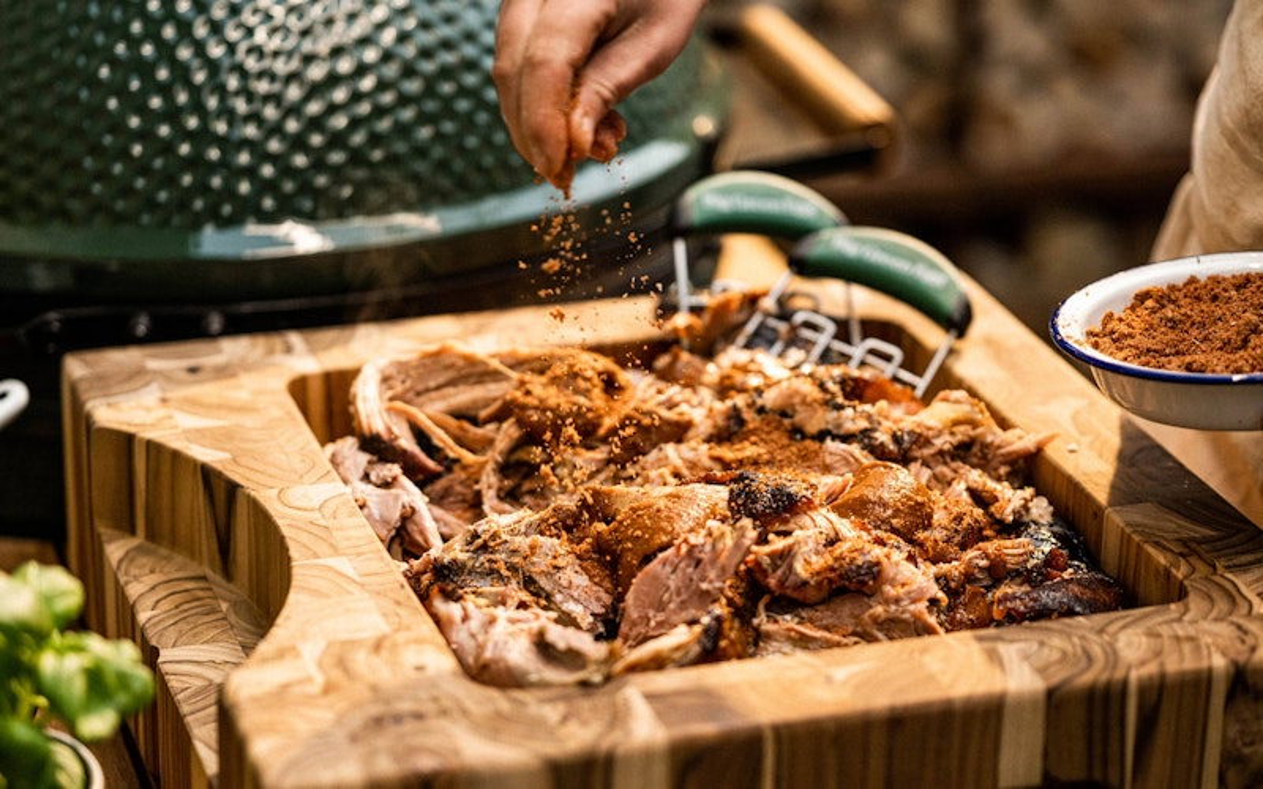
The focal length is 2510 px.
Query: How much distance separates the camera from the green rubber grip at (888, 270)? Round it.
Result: approximately 1.4 m
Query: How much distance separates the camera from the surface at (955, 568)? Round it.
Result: approximately 1.1 m
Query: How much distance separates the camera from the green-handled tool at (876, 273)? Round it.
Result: approximately 1.4 m
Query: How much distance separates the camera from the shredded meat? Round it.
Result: approximately 1.1 m
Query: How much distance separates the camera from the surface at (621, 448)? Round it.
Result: approximately 1.2 m
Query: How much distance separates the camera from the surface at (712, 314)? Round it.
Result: approximately 1.4 m
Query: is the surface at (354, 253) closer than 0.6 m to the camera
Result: nope
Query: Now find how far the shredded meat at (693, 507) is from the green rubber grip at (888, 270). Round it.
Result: approximately 0.3 m
